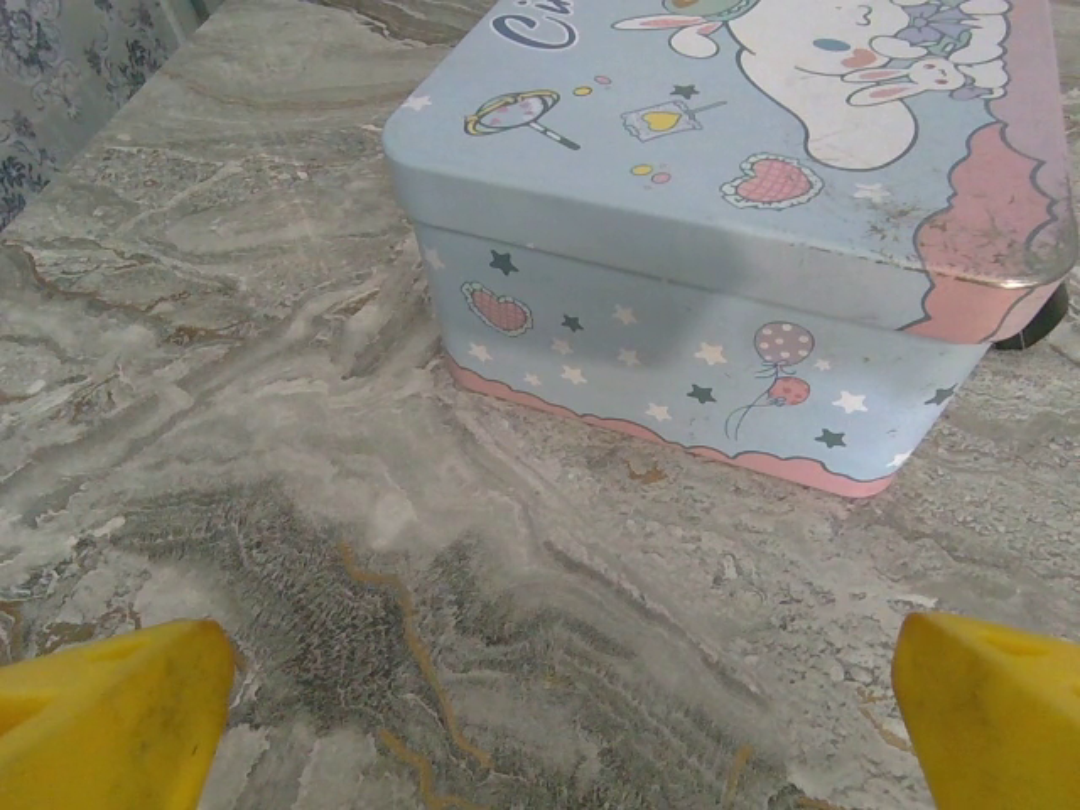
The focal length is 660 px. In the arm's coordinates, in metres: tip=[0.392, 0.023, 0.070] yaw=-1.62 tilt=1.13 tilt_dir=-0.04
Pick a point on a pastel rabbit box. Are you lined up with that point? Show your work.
Pastel rabbit box: at (736, 232)
Going straight down, the gripper lands at: (564, 743)
Offset right in the picture: about 0.032 m
Offset up in the picture: about 0.065 m
Picture right, in the arm's axes = (cos(yaw), sin(yaw)) = (cos(-1.62), sin(-1.62)) = (-0.049, -0.999)
Picture up, in the arm's axes = (-sin(yaw), cos(yaw)) = (0.999, -0.049)
Move = offset right * picture right + offset up * picture up = 0.032 * (-0.049, -0.999) + 0.065 * (0.999, -0.049) = (0.063, -0.035) m
New position = tip + move = (0.392, 0.023) + (0.063, -0.035) = (0.455, -0.012) m
Length of the move = sqrt(0.063^2 + (-0.035)^2) = 0.072 m
Lined up (within 0.02 m)? 0.072 >= 0.02, so no
